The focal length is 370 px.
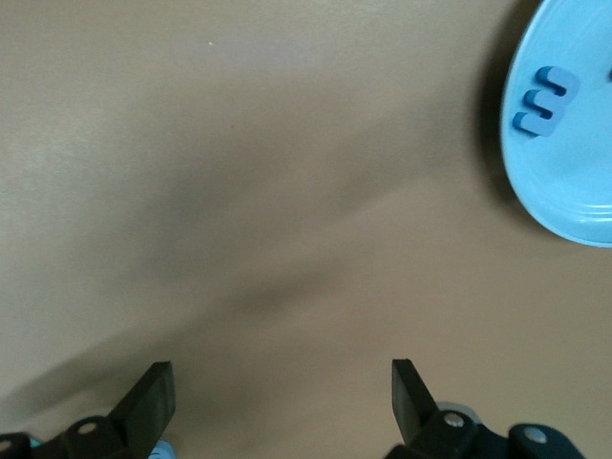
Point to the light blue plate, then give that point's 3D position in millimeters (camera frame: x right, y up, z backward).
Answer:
(575,182), at (177, 33, -243)

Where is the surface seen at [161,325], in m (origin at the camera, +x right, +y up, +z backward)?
(-0.115, -0.074, -0.288)

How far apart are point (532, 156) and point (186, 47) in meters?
0.220

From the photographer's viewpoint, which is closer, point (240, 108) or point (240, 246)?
point (240, 108)

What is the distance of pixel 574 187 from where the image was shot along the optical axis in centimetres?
24.5

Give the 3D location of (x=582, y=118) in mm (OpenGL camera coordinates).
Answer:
(171, 70, -228)

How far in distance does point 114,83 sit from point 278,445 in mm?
336

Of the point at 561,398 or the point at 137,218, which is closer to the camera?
the point at 137,218

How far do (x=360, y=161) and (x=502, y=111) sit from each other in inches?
3.32

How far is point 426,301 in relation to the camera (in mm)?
287

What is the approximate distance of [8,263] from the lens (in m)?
0.259

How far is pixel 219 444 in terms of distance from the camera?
1.149 feet

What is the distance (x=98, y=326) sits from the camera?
28.6 centimetres

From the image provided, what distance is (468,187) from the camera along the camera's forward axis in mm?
248

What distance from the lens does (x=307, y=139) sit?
23.1 cm

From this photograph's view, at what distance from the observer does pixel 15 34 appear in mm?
201

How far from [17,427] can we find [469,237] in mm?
417

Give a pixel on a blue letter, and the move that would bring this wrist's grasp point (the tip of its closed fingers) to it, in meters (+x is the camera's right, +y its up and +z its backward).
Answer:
(543, 98), offset (0.148, 0.137, -0.050)

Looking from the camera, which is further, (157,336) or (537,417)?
(537,417)
